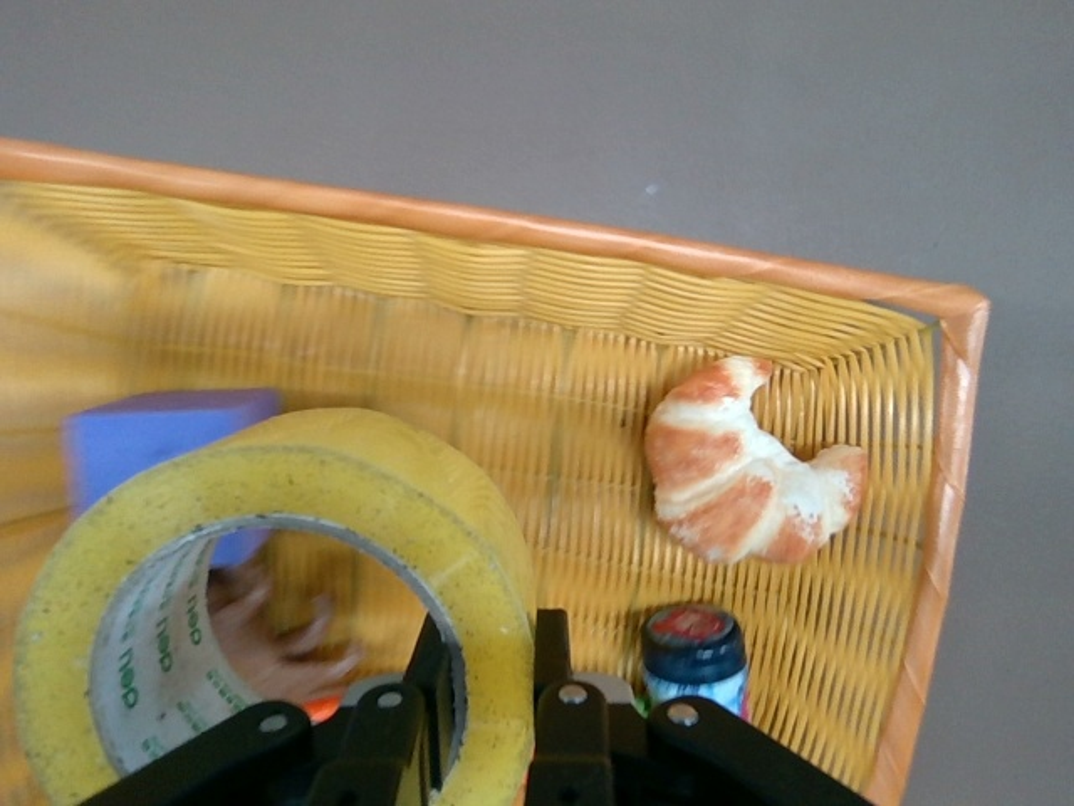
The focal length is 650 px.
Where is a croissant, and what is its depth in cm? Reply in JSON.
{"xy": [735, 499], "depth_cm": 26.9}
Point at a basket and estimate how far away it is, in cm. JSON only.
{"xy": [521, 336], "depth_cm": 30.3}
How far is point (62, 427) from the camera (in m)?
0.267
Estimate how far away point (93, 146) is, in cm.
29.0
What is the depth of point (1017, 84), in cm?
30.6
